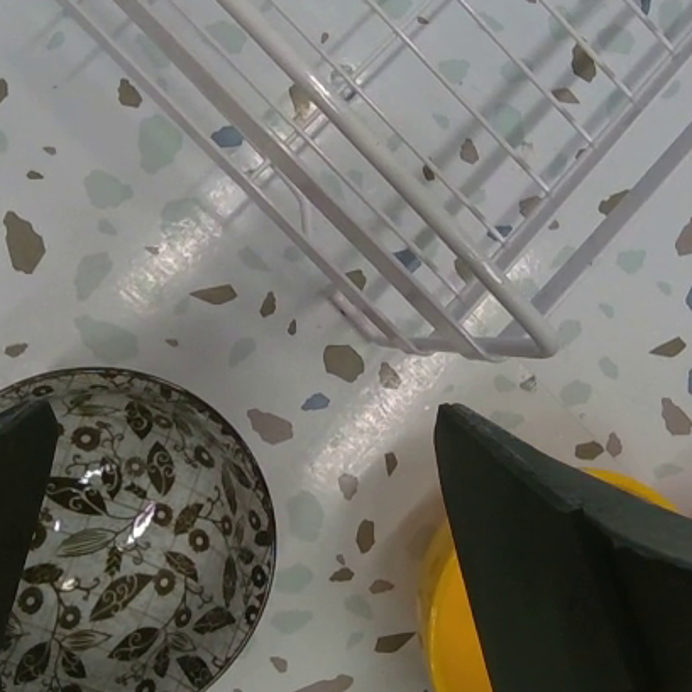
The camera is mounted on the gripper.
Prompt: What's the distance to the dish rack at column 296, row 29 from the camera position? Tell me briefly.
Response: Around 27.8 centimetres.

Prompt: Can you see if the grey-patterned bowl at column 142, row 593 is left of the fingertips? (Y/N)
Response: Y

Prompt: If you want to line up with the dish rack, is it a left or a right move? Tell me briefly.
Response: From what I can see, right.

